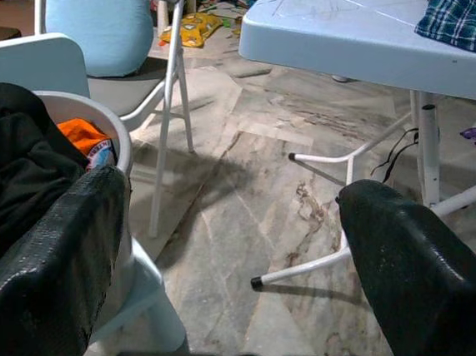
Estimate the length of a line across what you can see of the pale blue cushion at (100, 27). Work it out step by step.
Actual size: about 28.5 cm
Edge pixels: (46, 27), (152, 27)
Size in the image = 152 - 46 = 106 px
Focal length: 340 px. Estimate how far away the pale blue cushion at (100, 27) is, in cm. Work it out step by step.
Depth = focal length * actual size / size in the image = 340 * 28.5 / 106 = 91.4 cm
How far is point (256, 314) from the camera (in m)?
0.875
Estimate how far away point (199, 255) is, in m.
0.988
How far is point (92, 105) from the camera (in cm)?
49.4
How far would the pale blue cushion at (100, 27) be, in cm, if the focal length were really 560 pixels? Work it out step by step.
Depth = focal length * actual size / size in the image = 560 * 28.5 / 106 = 150.6 cm
